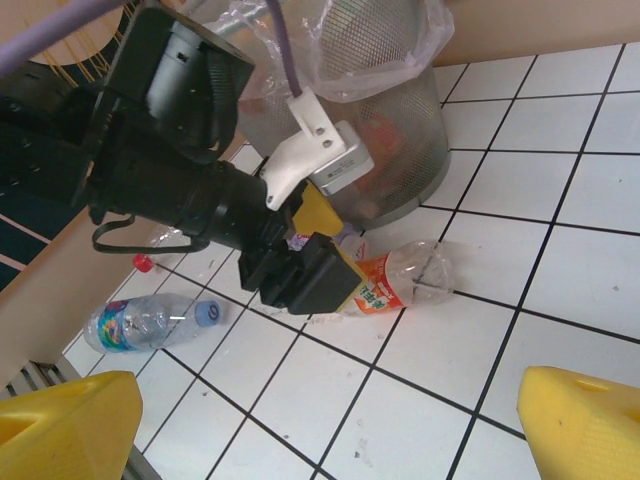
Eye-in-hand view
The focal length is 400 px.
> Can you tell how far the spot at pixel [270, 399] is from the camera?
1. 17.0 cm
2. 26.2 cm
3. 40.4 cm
3. 40.4 cm
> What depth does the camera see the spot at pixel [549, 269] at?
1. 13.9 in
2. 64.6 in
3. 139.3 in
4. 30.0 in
1. 13.9 in
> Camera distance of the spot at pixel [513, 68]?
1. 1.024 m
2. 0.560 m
2. 0.560 m
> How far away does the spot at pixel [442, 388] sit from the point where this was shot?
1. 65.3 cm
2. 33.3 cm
2. 33.3 cm
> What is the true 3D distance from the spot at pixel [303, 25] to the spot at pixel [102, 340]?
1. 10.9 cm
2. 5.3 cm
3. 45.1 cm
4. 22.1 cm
3. 45.1 cm
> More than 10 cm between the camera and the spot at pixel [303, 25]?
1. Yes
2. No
1. Yes
